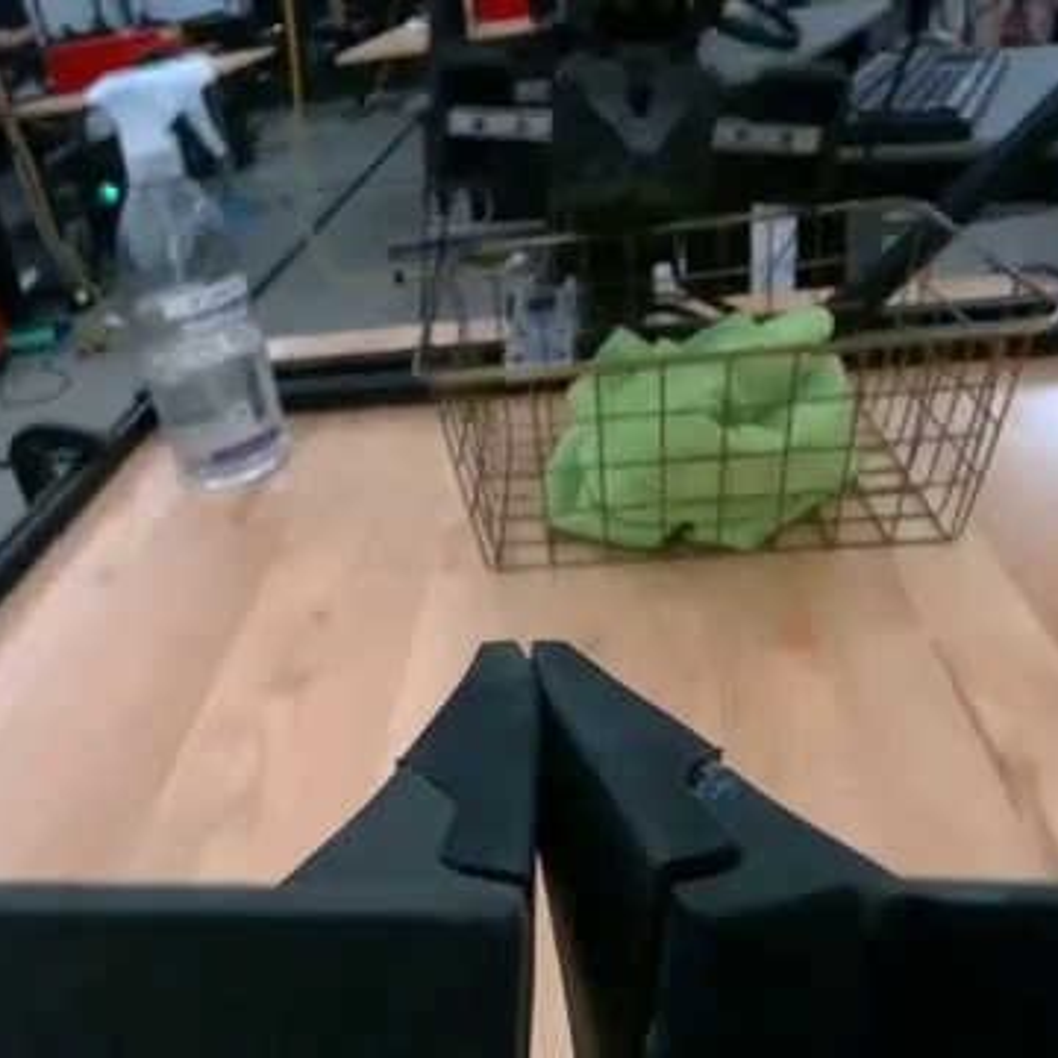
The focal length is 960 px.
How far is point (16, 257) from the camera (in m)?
4.235
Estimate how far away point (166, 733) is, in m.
0.443
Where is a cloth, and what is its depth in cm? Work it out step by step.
Location: (706, 445)
Opposite edges: (557, 448), (849, 423)
Size in the image = √((849 - 557)² + (448 - 423)²) = 293 px
True size ≈ 15.2 cm
Depth = focal length · true size / size in the image = 960 · 15.2 / 293 = 49.8 cm
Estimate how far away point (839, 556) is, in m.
0.487
